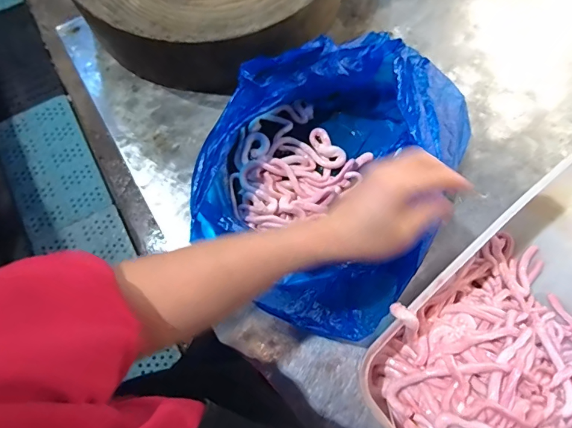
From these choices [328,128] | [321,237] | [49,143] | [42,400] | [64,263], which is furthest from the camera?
[49,143]

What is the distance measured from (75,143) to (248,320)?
118.3cm

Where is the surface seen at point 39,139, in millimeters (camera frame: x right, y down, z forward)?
(-862, -260, 1409)

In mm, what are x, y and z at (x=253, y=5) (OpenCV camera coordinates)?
(-40, -256, 495)

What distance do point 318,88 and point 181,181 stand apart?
0.222 meters

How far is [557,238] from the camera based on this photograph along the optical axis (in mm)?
506

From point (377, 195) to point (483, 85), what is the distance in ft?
1.192

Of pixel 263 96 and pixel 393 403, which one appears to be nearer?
pixel 393 403

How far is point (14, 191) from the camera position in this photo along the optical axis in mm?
1358

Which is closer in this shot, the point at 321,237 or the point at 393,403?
the point at 321,237

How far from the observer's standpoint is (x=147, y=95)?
58.9 centimetres

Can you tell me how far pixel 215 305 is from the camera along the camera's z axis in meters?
0.327

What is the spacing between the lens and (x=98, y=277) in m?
0.277

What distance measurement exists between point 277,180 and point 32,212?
116.3 cm

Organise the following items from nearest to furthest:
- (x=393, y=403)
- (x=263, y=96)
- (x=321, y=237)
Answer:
(x=321, y=237) < (x=393, y=403) < (x=263, y=96)

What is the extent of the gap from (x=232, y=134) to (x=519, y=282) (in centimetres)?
38.4

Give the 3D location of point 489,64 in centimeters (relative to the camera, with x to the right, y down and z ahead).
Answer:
(29.6, -21.8, 58.8)

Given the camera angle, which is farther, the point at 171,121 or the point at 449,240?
the point at 171,121

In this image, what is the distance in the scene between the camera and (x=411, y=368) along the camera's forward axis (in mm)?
395

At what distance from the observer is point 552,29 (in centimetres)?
59.5

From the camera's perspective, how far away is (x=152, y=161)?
22.04 inches

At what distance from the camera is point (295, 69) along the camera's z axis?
49.0 centimetres

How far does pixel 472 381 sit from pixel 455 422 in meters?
0.042
